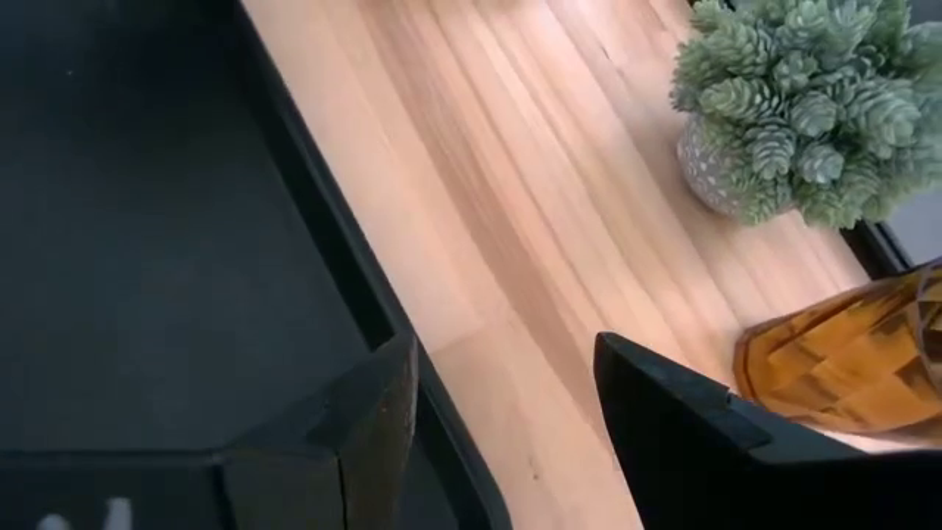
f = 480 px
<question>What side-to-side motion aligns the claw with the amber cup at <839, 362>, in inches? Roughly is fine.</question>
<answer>right 7 in</answer>
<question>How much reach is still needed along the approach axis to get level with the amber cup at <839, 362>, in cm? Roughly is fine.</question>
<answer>12 cm</answer>
